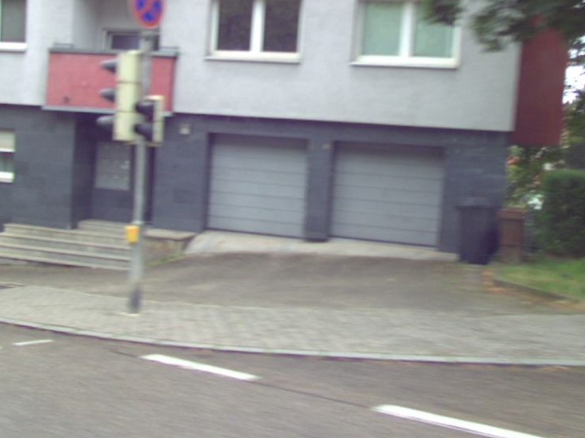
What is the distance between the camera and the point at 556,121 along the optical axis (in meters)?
15.9

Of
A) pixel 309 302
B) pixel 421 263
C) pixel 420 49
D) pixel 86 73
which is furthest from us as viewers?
pixel 86 73

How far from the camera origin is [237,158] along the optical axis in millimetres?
16374

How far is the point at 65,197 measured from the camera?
16857 mm

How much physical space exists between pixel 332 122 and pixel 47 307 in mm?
6753

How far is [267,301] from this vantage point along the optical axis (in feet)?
36.3

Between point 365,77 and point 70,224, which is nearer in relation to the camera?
point 365,77

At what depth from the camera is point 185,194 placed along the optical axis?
16.3 meters

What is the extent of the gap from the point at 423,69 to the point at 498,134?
5.79 feet

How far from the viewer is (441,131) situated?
49.1 ft

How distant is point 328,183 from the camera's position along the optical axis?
15.5m

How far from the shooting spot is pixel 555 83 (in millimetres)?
15875

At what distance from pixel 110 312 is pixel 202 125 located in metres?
6.34

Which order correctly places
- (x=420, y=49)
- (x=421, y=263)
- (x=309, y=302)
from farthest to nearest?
(x=420, y=49), (x=421, y=263), (x=309, y=302)

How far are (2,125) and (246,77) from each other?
5726 millimetres

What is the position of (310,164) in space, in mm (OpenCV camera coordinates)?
(338, -1049, 15822)

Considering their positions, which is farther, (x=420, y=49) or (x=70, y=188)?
(x=70, y=188)

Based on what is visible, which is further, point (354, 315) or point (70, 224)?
point (70, 224)

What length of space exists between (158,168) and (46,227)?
286 centimetres

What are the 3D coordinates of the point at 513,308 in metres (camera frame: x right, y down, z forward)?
(2.79, 1.10, 10.39)

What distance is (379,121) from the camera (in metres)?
15.1

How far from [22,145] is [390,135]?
7.95m

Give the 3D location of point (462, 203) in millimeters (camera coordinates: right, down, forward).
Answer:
(2938, -260, 14098)
